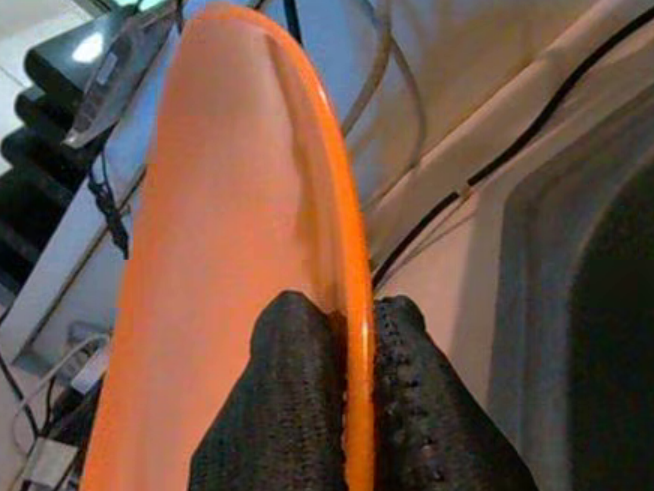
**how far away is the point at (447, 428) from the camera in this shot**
6.5 centimeters

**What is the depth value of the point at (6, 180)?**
68.3 centimeters

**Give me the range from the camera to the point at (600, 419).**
22.3 centimeters

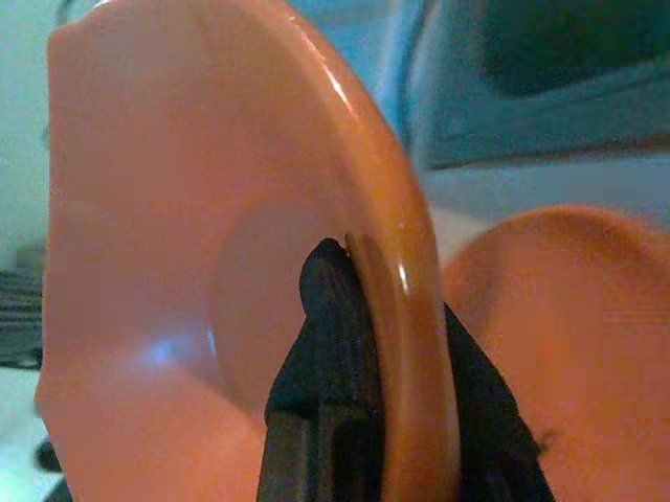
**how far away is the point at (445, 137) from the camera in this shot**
31.7 centimeters

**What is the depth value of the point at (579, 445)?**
15.9 centimeters

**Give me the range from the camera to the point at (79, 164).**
16.9 centimeters

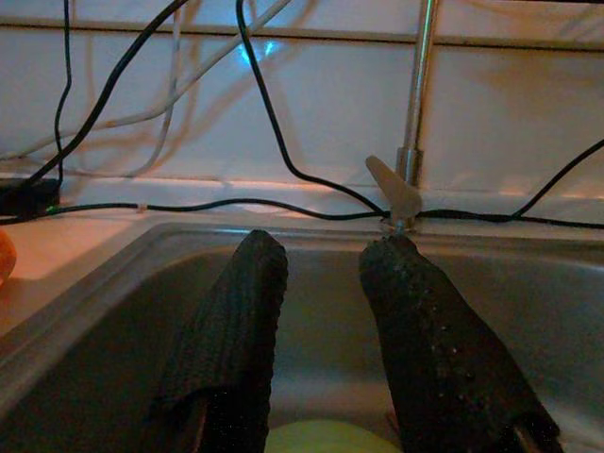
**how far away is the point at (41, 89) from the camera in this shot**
40.3 centimeters

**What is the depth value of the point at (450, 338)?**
6.4 centimeters

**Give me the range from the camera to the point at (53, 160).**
37.6 centimeters

